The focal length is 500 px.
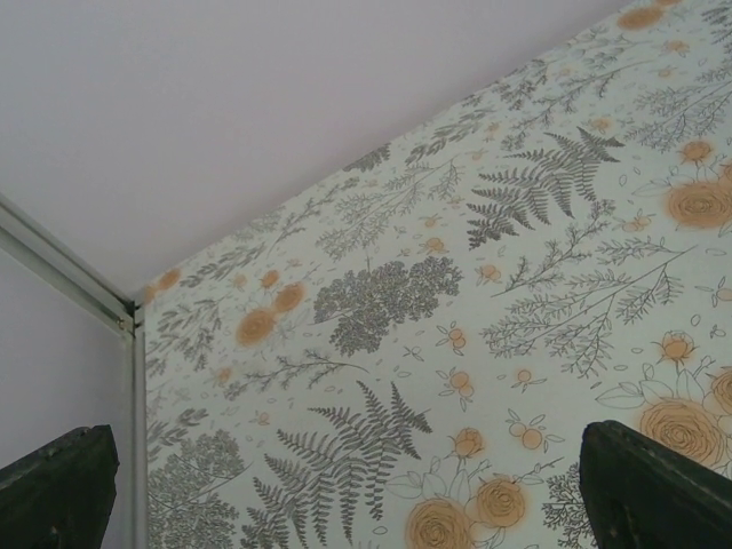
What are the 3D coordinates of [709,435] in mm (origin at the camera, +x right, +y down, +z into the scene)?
(185, 87, 277)

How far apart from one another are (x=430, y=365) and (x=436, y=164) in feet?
0.729

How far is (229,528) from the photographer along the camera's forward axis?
34.1 centimetres

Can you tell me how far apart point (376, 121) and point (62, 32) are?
0.305 metres

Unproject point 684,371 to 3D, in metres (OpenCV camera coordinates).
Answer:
(0.187, 0.057, 0.301)

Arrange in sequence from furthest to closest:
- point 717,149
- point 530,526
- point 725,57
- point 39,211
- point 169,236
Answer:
point 169,236, point 39,211, point 725,57, point 717,149, point 530,526

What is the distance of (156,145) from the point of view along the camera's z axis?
18.91 inches

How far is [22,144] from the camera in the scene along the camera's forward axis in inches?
17.21

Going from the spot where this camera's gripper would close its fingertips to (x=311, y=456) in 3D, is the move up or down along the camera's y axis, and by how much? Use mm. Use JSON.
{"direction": "down", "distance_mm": 96}

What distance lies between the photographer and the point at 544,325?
0.351 meters

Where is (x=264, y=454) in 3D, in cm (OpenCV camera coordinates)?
(-7.6, 13.5, 36.7)

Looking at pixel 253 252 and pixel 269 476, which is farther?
pixel 253 252

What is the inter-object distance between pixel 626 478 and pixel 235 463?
342 millimetres

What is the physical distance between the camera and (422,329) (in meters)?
0.384

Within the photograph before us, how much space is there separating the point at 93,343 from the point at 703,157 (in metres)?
0.588

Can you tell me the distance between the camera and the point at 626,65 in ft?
1.581

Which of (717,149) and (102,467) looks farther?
(717,149)

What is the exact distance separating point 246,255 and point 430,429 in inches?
11.07

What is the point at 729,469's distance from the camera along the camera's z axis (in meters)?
0.265

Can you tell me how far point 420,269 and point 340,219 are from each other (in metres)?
0.118

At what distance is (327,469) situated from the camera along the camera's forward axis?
34.2 cm

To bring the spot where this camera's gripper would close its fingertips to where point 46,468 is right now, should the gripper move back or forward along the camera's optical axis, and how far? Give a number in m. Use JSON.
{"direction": "back", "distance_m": 0.023}

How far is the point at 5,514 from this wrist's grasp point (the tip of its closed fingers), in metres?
0.055

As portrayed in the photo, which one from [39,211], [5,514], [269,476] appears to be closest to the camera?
[5,514]

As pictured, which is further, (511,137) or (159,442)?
(511,137)

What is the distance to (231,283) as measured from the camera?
19.83 inches

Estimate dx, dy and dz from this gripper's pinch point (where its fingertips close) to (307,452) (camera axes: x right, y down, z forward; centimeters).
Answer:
(-3.9, 9.4, 26.1)
